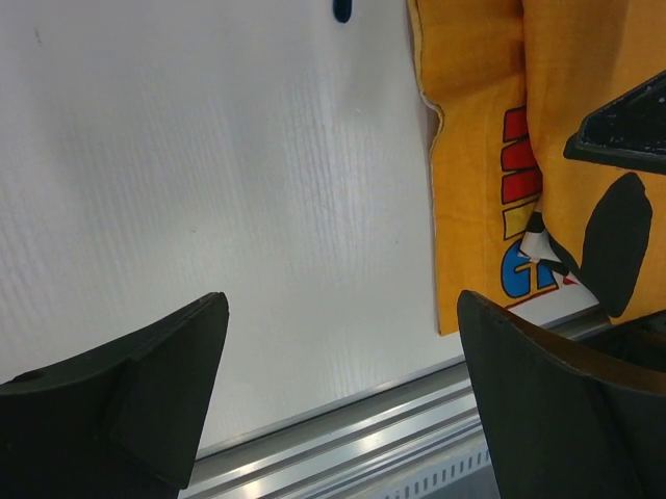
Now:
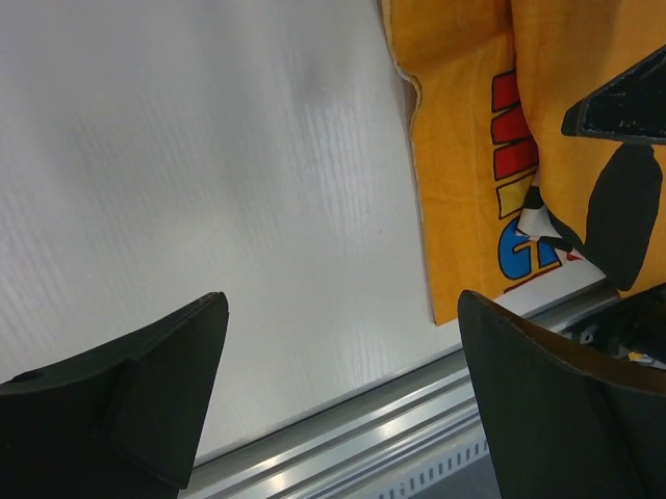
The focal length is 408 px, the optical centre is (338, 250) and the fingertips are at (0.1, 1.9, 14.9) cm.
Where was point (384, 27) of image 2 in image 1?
[414, 61]
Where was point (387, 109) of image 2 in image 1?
[411, 133]
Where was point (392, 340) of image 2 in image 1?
[399, 346]
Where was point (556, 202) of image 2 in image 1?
[556, 227]
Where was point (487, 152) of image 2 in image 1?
[496, 177]
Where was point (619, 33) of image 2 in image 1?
[616, 82]
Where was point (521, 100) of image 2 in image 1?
[530, 133]
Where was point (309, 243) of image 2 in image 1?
[332, 248]
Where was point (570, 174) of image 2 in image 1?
[571, 201]
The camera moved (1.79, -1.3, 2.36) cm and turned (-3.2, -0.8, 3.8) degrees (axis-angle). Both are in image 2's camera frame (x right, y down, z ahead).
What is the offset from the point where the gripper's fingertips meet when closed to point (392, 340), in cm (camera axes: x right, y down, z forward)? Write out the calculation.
Match in image 1: (399, 346)
Lens distortion: small
With the camera's turn undone = (399, 346) rotated by (3.2, 0.8, -3.8) degrees = (410, 318)
Parallax in y = 318 - 340 = -22 px
Pixels from centre = 318 - 250 = 68 px
Depth = (focal length * move down - pixels from centre * move ahead) / parallax = (408 * (-1.3) - 68 * 2.36) / (-22) = (-530.4 - 160.48) / (-22) = -690.88 / (-22) = 31.4 cm
Right of the camera = (x - centre x) * depth / focal length = (392 - 338) * 31.4 / 408 = 4.2 cm
Down from the camera = (y - centre y) * depth / focal length = (340 - 250) * 31.4 / 408 = 6.9 cm
From the fingertips = (right, down, depth) - fingertips = (4.2, 6.9, 31.4) - (0.1, 1.9, 14.9) = (4.1, 5.0, 16.5) cm
If I closed now, would that point be between the fingertips? no
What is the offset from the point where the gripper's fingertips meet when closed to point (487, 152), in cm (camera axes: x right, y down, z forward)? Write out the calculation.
Match in image 1: (496, 177)
Lens distortion: small
With the camera's turn undone = (496, 177) rotated by (3.2, 0.8, -3.8) degrees = (499, 142)
Parallax in x = 499 - 487 = 12 px
Pixels from centre = 499 - 338 = 161 px
Depth = (focal length * move right - pixels from centre * move ahead) / parallax = (408 * 1.79 - 161 * 2.36) / 12 = (730.32 - 379.96) / 12 = 350.36 / 12 = 29.2 cm
Right of the camera: about 10.8 cm
Down from the camera: about -7.1 cm
From the fingertips = (right, down, depth) - fingertips = (10.8, -7.1, 29.2) - (0.1, 1.9, 14.9) = (10.7, -9.0, 14.3) cm
If I closed now, would that point be between the fingertips? no
